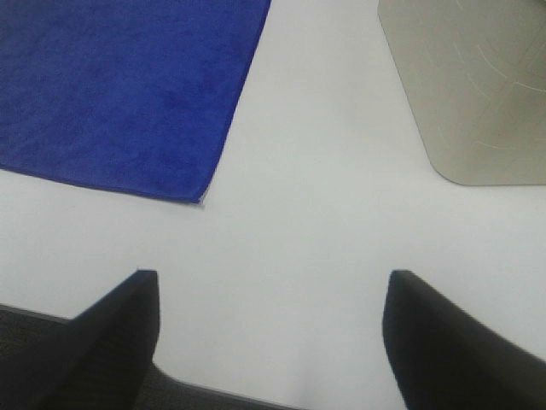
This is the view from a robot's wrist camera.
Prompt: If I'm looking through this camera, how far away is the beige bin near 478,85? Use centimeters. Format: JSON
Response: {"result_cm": 31.8}

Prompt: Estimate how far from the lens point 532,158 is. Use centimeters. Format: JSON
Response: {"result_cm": 35.8}

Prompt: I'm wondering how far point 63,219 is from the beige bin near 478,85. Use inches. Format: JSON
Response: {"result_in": 14.1}

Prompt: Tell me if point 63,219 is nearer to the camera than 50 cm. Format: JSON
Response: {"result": true}

